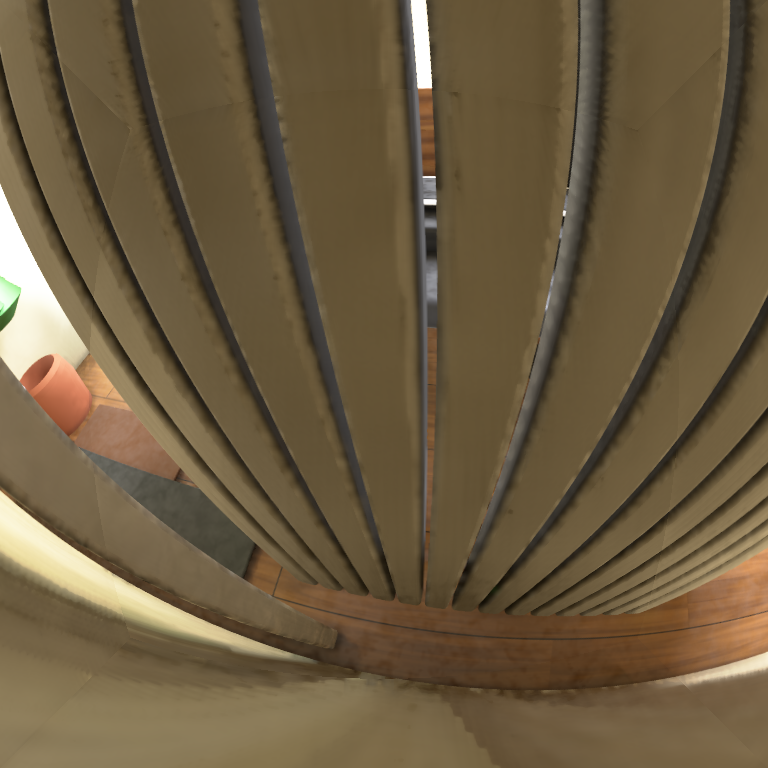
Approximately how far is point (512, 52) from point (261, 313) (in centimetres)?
17.6

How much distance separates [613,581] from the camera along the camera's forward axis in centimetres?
48.3

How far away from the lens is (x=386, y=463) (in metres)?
0.292

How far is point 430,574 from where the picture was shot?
1.745ft

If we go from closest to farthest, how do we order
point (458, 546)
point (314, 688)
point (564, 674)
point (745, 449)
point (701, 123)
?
point (701, 123) → point (745, 449) → point (314, 688) → point (458, 546) → point (564, 674)

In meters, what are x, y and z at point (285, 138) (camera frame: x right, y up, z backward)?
(-0.040, 0.100, -0.127)

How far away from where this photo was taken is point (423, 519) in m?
0.410

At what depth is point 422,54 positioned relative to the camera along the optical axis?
362.8cm

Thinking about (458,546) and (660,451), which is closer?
(660,451)

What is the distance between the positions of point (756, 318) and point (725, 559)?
493 mm

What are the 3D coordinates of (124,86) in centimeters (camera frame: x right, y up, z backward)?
(-12.4, 14.2, -10.8)

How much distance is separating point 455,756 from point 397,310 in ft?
0.701

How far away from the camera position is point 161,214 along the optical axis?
162mm

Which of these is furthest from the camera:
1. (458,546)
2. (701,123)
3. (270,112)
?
(458,546)

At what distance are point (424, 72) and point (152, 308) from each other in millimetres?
5546

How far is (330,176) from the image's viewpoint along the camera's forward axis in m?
0.136

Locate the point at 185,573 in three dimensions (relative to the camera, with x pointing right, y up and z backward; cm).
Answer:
(-18.2, -17.3, -28.0)

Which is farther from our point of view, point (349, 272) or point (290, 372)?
point (290, 372)

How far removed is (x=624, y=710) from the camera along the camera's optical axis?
0.201 meters

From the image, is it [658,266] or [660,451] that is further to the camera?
[660,451]

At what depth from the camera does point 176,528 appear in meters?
1.010

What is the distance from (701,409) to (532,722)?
27.0 cm
